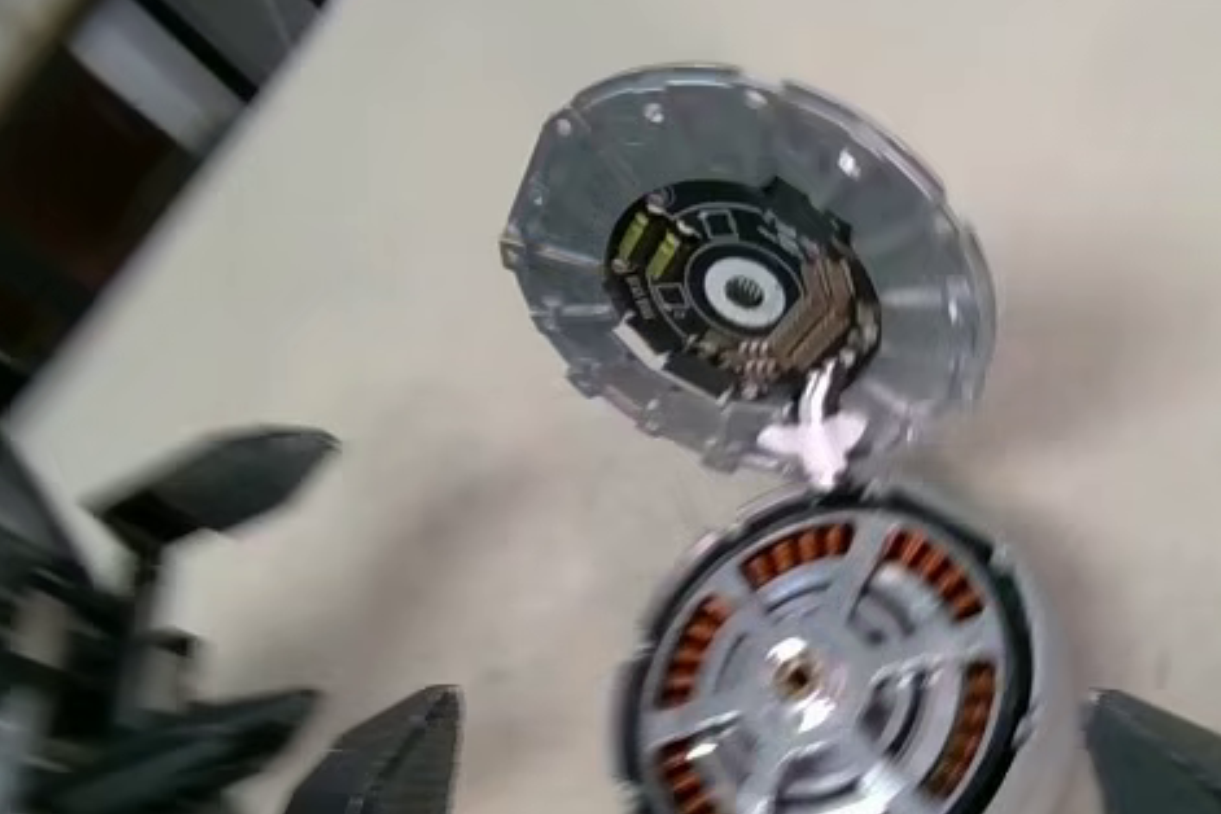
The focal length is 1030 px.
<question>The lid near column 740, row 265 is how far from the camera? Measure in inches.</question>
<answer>7.3 inches.</answer>
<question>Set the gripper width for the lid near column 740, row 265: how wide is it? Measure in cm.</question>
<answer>Around 8.9 centimeters across.</answer>
